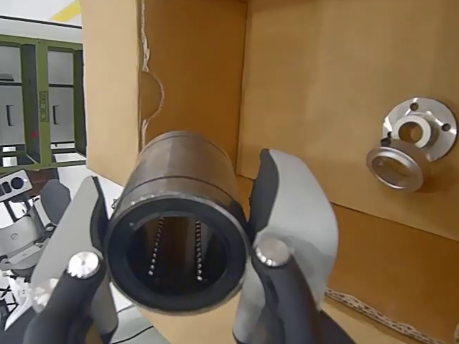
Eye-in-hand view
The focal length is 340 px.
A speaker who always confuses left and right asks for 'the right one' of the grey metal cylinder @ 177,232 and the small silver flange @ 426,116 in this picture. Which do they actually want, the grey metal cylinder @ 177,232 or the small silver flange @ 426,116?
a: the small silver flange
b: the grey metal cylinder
b

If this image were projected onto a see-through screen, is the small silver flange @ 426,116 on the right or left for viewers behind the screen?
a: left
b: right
a

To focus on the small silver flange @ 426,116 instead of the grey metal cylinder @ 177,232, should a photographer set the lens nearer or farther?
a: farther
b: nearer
a

